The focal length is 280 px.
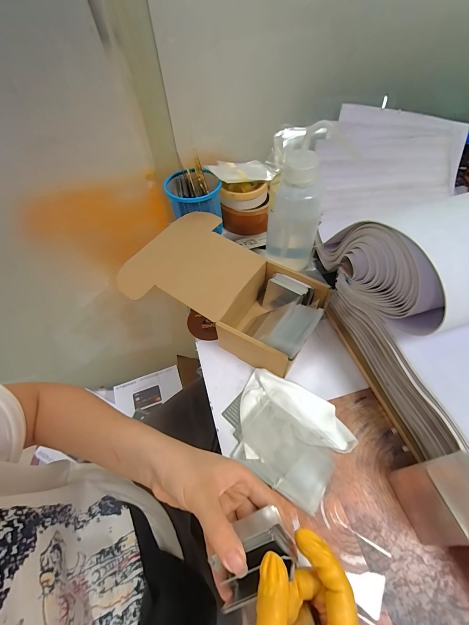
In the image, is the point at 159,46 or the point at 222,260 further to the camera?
the point at 159,46

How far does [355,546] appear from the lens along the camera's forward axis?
0.840 feet

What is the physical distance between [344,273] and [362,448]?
0.197m

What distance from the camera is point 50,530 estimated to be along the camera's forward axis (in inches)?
9.56

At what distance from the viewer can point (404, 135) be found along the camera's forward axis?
1.512 feet

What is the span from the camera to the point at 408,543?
0.839ft

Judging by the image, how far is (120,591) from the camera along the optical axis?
0.291 m

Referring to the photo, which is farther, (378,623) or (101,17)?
(101,17)

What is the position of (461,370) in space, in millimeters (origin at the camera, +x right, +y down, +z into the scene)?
(213, 55, 264)

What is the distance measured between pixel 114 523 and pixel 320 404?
28.4cm

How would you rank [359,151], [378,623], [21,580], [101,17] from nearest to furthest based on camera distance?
[21,580]
[378,623]
[101,17]
[359,151]

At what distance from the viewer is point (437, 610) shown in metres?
0.232

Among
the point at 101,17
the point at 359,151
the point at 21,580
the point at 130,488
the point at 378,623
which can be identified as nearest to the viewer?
the point at 21,580

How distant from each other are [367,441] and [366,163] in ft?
1.429

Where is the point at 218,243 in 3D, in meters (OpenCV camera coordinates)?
(-0.023, -0.100, 0.399)

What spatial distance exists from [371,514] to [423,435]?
91 mm

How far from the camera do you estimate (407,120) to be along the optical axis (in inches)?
17.72

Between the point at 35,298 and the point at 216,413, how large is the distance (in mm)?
643

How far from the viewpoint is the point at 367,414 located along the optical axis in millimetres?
322

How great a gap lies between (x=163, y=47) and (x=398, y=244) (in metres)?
0.521

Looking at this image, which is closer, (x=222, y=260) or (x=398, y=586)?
(x=398, y=586)

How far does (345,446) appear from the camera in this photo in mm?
297

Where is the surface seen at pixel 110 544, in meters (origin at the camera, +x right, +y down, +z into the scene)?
(-0.142, 0.267, 0.317)
